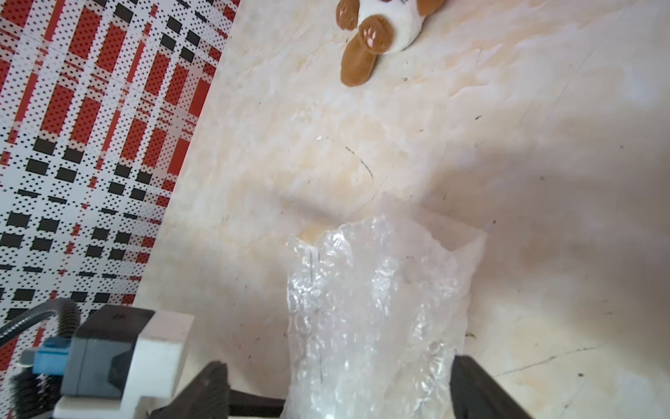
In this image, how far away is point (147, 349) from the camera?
13.4cm

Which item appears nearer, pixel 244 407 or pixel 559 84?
pixel 559 84

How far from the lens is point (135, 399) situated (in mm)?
134

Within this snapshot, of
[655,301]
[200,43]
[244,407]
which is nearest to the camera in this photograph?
[655,301]

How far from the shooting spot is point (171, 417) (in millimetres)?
70

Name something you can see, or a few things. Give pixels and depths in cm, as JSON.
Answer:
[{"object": "small brown plush", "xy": [382, 22], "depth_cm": 24.2}]

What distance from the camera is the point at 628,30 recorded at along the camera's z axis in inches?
6.61

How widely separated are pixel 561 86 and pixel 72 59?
0.621m

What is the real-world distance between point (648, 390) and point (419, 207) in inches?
5.54

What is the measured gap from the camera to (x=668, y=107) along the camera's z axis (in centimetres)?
14.9

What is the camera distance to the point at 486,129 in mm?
205

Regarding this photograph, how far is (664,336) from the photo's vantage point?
13.0cm

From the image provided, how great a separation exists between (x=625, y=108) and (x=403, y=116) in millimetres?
136

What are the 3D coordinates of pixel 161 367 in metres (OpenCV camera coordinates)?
(-0.080, 0.068, 0.136)

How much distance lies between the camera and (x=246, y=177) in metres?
0.385

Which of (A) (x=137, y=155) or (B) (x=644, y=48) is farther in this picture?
(A) (x=137, y=155)

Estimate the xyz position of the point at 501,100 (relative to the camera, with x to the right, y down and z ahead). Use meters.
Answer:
(0.113, -0.068, 0.203)

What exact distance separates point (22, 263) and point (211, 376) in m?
0.593
